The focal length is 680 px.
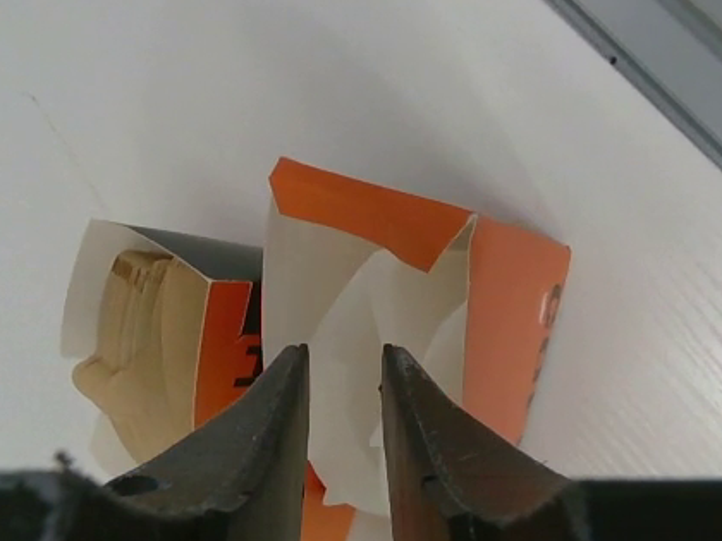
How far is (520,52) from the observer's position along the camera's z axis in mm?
279

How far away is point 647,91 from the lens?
0.268m

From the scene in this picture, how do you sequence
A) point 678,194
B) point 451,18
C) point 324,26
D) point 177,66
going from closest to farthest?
point 678,194 → point 451,18 → point 324,26 → point 177,66

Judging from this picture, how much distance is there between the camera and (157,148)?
34.9 cm

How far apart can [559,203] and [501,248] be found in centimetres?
11.3

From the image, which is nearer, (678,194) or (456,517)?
(456,517)

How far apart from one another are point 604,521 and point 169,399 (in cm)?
20.2

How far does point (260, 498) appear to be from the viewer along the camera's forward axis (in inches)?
2.79

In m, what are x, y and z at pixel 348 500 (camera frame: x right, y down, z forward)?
(-0.005, 0.083, 0.241)

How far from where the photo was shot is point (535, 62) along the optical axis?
27.6 cm

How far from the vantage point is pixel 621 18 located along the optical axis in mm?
277

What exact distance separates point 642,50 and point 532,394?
0.145 m

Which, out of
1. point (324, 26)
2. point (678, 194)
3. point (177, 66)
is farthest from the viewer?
point (177, 66)

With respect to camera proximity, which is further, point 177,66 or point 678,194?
point 177,66

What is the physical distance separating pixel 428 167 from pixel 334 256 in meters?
0.135

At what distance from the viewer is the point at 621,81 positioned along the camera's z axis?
262 mm

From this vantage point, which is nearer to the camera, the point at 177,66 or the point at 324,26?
the point at 324,26

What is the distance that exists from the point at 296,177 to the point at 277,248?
20 mm

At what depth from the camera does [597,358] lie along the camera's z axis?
260 mm

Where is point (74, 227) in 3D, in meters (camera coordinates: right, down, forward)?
(-0.159, -0.024, 0.369)

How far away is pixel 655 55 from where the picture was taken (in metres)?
0.271

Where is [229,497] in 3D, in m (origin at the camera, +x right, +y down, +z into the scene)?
(-0.014, 0.024, 0.071)

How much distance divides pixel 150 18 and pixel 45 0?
81 mm
